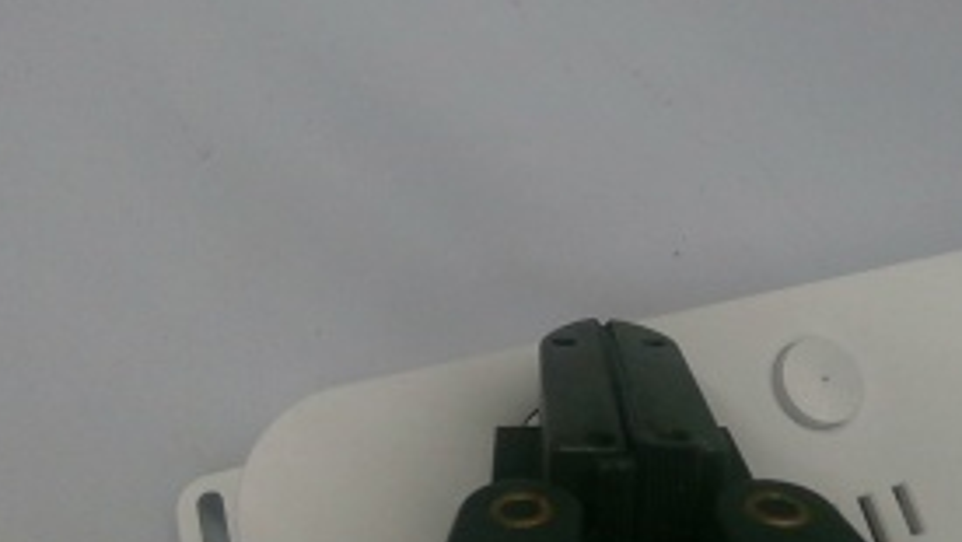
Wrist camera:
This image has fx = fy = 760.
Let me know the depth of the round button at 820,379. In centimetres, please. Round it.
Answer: It's roughly 12 cm from the lens.
